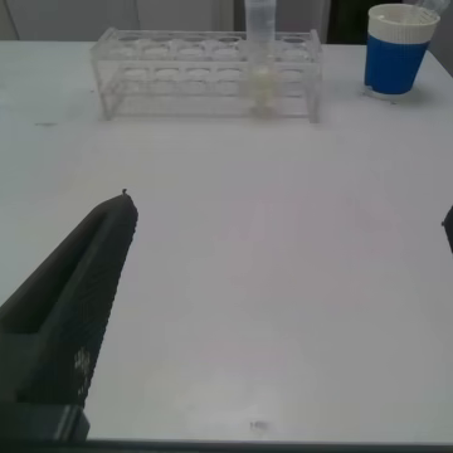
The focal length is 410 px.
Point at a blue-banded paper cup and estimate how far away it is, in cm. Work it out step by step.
Location: (398, 38)
Edges: (368, 49), (424, 53)
Span in the image = sqrt((424 - 368)^2 + (53 - 49)^2) = 56 px
Real span ≈ 6.2 cm
Distance = focal length * real span / span in the image = 410 * 6.2 / 56 = 45.4 cm
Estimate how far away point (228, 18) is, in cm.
103.8
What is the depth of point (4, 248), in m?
0.307
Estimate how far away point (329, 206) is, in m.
0.346
